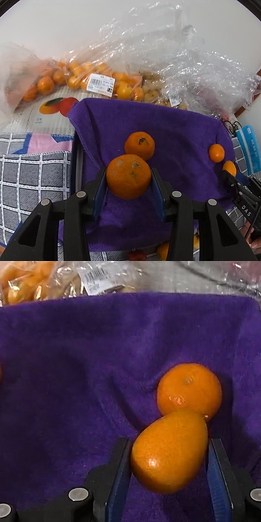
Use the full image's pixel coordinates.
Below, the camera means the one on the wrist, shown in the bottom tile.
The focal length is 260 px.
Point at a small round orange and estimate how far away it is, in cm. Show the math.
Pixel: (189, 390)
Edge pixels: (157, 386), (222, 394)
Size in the image = sqrt((222 - 157)**2 + (394 - 386)**2) = 65 px
Real size ~ 4.0 cm
Distance from the camera = focal length * real size / size in the image = 260 * 4.0 / 65 = 16.0 cm
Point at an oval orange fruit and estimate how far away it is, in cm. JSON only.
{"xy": [169, 459], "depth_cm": 9.9}
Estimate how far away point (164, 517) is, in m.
0.13
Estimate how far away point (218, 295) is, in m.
0.20
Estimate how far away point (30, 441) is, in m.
0.16
